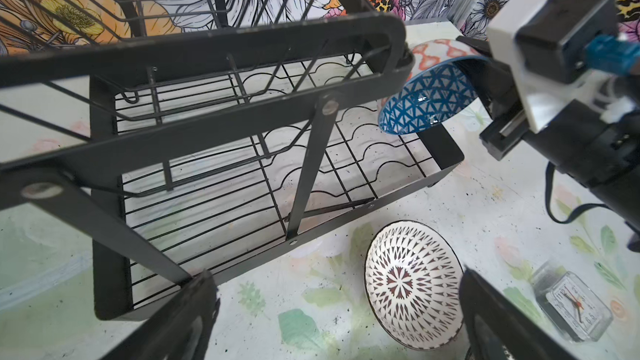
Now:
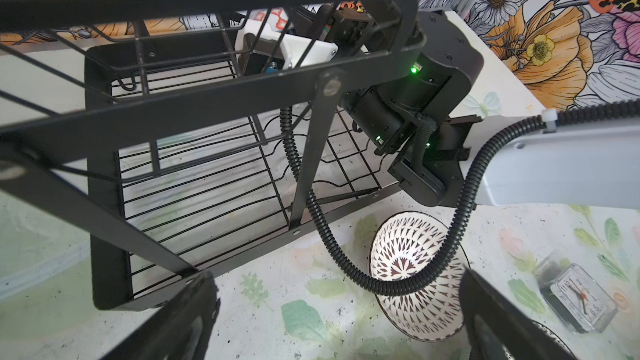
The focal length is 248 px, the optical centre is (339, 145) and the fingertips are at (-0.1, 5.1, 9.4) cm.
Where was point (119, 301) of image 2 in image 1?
[119, 311]
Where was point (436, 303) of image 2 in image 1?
[431, 312]
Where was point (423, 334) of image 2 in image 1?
[417, 342]
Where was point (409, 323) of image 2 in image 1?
[404, 331]
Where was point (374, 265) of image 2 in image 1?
[370, 274]
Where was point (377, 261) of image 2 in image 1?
[372, 270]
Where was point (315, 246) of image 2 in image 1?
[312, 255]
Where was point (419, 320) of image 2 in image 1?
[414, 328]
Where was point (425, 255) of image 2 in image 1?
[421, 263]
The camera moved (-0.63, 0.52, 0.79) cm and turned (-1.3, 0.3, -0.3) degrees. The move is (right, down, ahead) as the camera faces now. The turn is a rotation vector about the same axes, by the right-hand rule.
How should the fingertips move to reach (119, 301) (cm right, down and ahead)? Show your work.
In image 1: (119, 311)
Lens distortion: small
With the camera's turn undone = (119, 311) rotated by (1.3, -0.3, 0.3) degrees = (119, 303)
Shift in y = 303 − 301 = 2 px, too small to triangulate
Depth by eye ≈ 20.7 cm
Right of the camera ≈ -18.3 cm
Down from the camera ≈ 12.2 cm
Offset = (right, down, depth) − fingertips = (-18.3, 12.2, 20.7) − (-0.1, 5.1, 9.4) = (-18.2, 7.1, 11.3) cm
If I closed now, would that point be between the fingertips? no
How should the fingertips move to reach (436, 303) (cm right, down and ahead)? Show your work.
In image 1: (431, 312)
Lens distortion: small
With the camera's turn undone = (431, 312) rotated by (1.3, -0.3, 0.3) degrees = (427, 304)
Shift in x = 427 − 436 = -9 px, too small to triangulate
Depth by eye ≈ 27.7 cm
Right of the camera ≈ 10.9 cm
Down from the camera ≈ 16.6 cm
Offset = (right, down, depth) − fingertips = (10.9, 16.6, 27.7) − (-0.1, 5.1, 9.4) = (11.0, 11.5, 18.3) cm
If I closed now, would that point be between the fingertips? no
